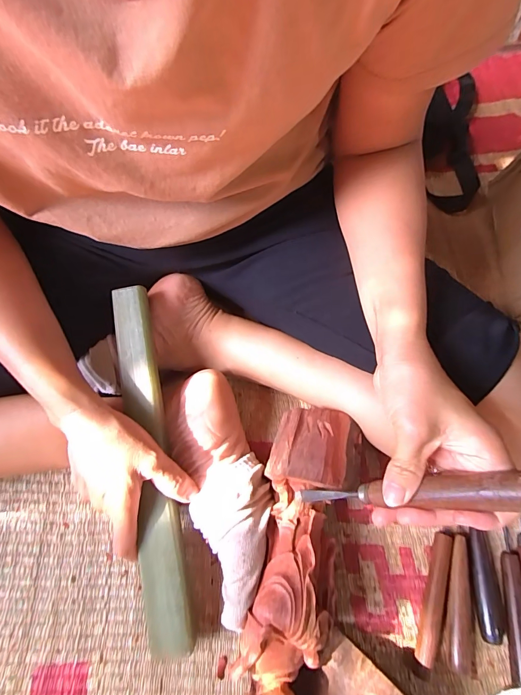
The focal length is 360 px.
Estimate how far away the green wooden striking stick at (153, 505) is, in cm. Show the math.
Opposite edges: (130, 287), (174, 659)
Real size ≈ 33.9 cm
Size in the image = √((174 − 130)² + (659 − 287)²) = 375 px
Depth = focal length × real size ÷ size in the image = 360 × 33.9 ÷ 375 = 32.5 cm
